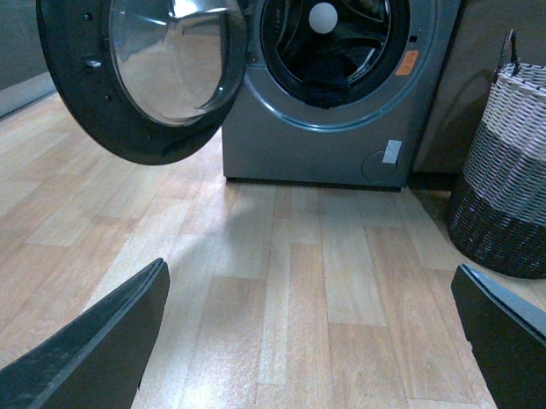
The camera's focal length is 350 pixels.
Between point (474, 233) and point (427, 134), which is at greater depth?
point (427, 134)
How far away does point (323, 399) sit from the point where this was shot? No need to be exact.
23 inches
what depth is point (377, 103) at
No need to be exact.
40 inches
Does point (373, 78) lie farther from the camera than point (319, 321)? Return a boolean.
true
